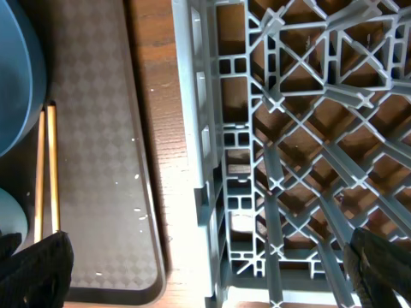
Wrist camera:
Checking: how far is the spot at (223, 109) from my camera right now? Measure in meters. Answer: 0.268 m.
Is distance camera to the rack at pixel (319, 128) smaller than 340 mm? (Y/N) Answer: Y
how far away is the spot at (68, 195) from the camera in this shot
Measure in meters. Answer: It's 0.326 m away.
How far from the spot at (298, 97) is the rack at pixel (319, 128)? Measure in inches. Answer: Around 1.5 in.
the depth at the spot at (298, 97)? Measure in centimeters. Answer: About 25.0 cm from the camera.
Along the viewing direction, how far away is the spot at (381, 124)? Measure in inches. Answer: Maybe 9.9 in.
